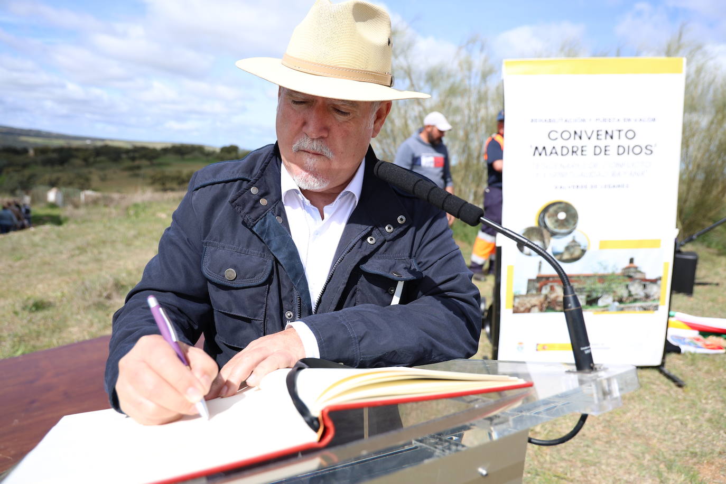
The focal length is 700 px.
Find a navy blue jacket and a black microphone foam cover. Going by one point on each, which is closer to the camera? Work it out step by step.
Navy blue jacket: at (280, 281), depth ≈ 103.3 cm
Black microphone foam cover: at (428, 192), depth ≈ 90.3 cm
Comparison: 90.3 < 103.3
Closer: black microphone foam cover
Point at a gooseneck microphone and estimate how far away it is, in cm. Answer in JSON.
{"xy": [475, 219], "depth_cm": 88.0}
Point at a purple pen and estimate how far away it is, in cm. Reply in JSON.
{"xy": [174, 342], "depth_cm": 71.6}
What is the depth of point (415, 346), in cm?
89.6
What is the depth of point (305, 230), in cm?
108.8
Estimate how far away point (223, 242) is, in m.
1.026
